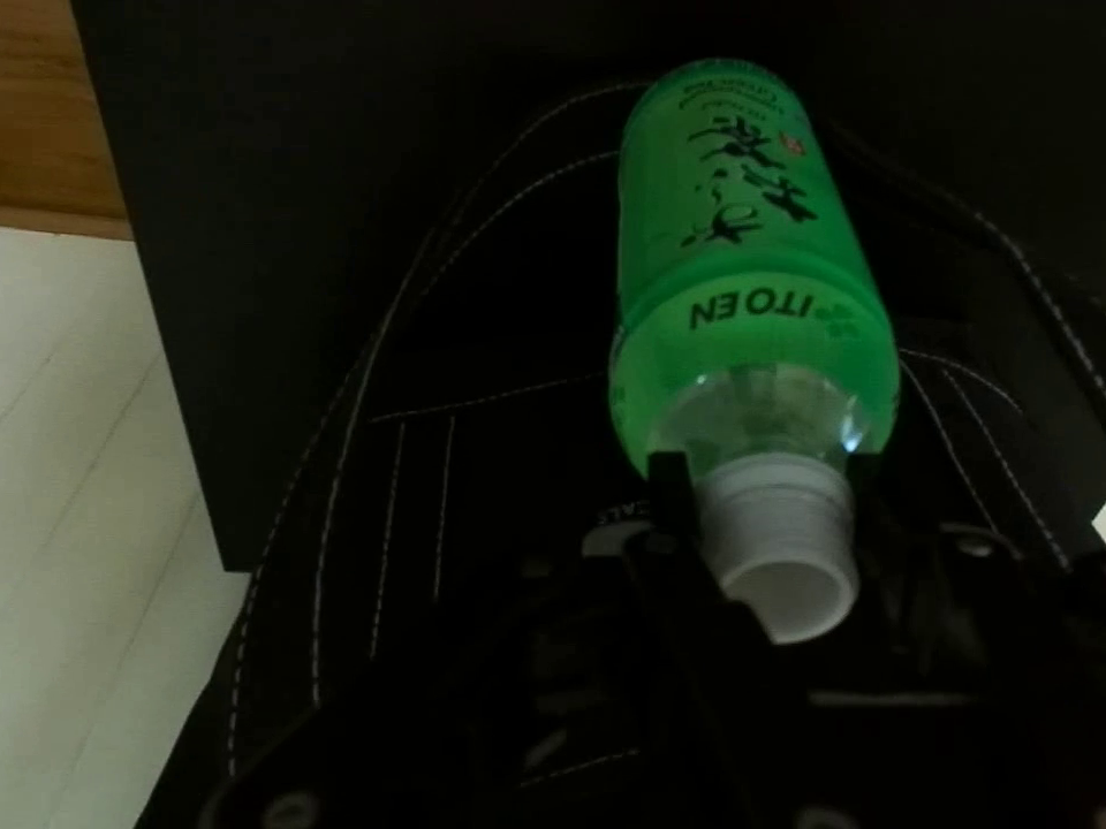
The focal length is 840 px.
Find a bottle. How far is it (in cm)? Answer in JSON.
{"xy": [755, 370], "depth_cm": 17.3}
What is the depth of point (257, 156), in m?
0.393
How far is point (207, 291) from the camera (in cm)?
44.4
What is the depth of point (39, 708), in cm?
49.9
